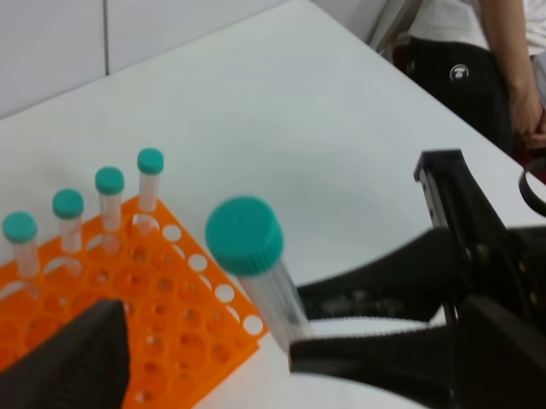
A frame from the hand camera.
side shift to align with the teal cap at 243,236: 0.012m to the left
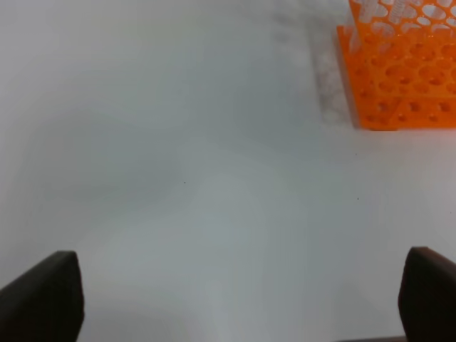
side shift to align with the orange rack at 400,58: 0.182m to the right
